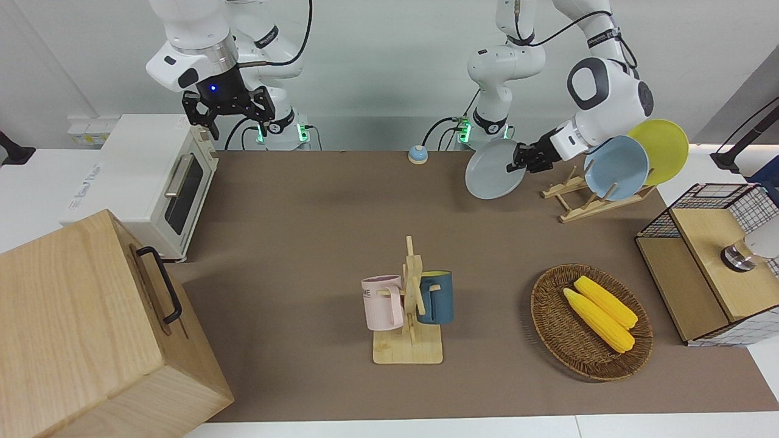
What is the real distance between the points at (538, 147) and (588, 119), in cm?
12.9
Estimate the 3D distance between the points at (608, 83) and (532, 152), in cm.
21.9
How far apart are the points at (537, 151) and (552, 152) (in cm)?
4.0
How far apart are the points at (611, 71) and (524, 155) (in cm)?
25.6
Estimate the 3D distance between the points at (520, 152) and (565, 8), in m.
0.333
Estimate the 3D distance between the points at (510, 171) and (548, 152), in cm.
13.0
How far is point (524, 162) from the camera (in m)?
0.966
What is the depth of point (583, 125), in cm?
81.9
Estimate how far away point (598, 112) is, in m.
0.789
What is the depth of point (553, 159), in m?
0.909
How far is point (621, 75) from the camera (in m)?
0.771
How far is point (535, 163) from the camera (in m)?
0.963
